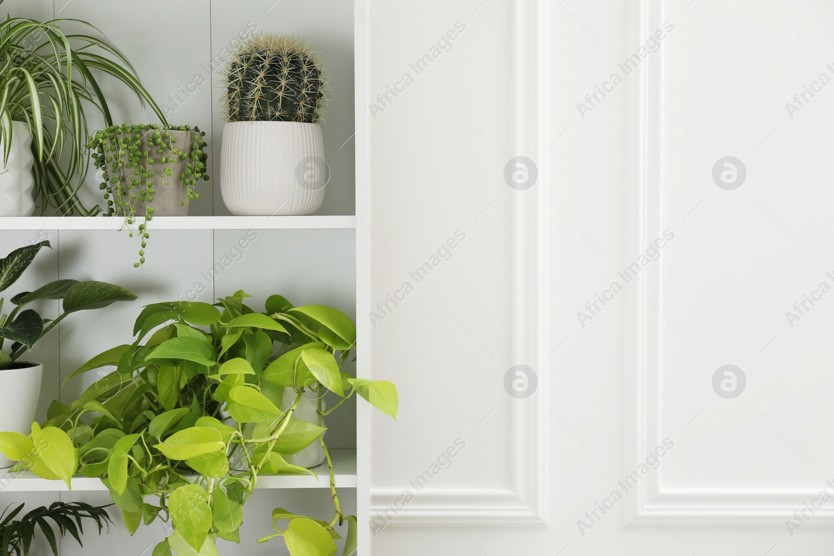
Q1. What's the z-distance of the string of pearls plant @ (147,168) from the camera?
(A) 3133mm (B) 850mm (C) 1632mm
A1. B

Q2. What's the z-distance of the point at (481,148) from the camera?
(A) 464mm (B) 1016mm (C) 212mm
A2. B

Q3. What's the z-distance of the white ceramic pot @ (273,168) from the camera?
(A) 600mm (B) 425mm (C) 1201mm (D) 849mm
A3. D

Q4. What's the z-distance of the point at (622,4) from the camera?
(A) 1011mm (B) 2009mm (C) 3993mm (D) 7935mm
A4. A

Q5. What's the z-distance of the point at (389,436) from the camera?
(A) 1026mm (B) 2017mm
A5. A

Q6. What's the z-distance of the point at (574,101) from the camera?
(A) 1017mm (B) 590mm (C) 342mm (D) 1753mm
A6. A

